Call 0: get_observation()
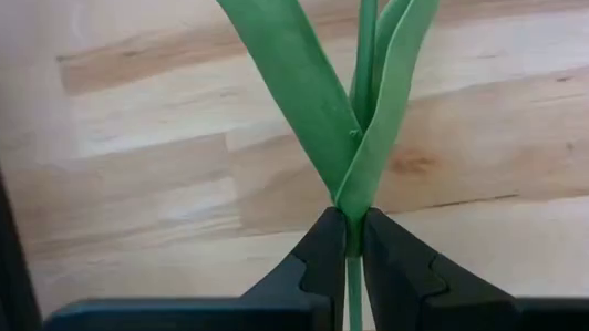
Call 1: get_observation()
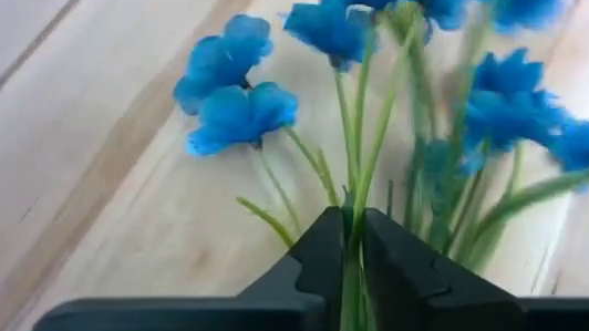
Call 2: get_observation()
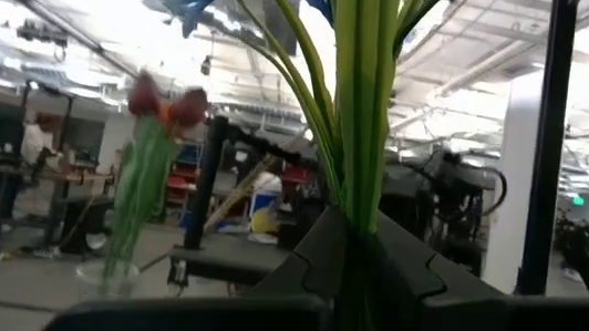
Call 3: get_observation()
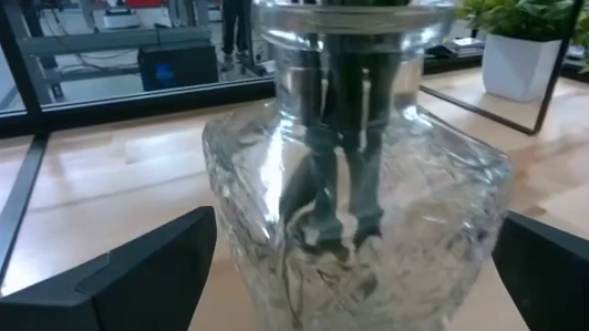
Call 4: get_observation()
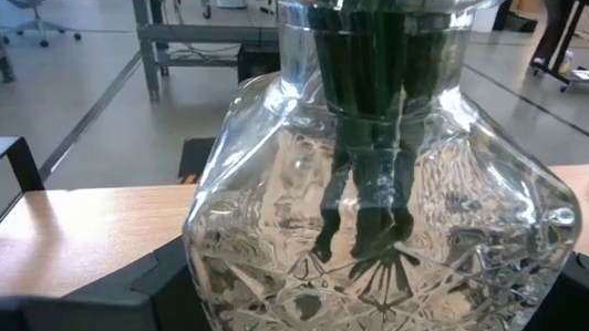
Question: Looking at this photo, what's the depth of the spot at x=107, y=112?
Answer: Approximately 100.4 inches.

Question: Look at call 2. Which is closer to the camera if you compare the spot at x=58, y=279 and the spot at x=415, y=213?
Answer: The spot at x=415, y=213.

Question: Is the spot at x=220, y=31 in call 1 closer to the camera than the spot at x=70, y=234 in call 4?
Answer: Yep.

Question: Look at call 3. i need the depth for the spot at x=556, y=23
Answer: Approximately 13.2 inches.

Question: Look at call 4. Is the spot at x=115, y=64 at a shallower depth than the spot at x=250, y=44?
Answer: Nope.

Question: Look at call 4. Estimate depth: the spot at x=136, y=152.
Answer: Approximately 84.2 inches.

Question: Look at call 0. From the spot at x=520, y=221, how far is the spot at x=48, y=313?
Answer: Approximately 8.5 inches.

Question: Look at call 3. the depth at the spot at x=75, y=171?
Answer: Approximately 10.9 inches.

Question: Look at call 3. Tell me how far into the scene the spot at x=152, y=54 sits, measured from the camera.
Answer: Approximately 94.7 inches.

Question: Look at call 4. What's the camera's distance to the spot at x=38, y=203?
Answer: Approximately 7.7 inches.

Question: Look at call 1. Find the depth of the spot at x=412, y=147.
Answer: Approximately 5.8 inches.

